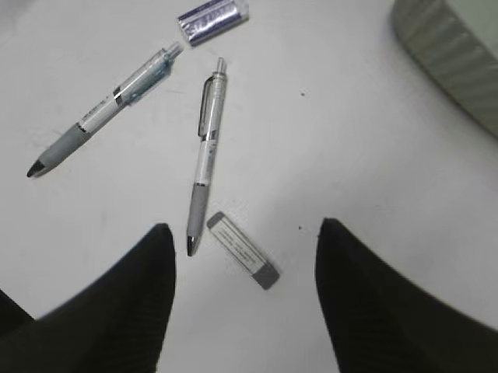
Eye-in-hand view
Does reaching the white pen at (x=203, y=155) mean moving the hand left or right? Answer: Left
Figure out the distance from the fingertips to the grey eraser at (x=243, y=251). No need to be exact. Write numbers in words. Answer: Fifteen centimetres
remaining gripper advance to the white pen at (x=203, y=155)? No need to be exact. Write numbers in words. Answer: Fifteen centimetres
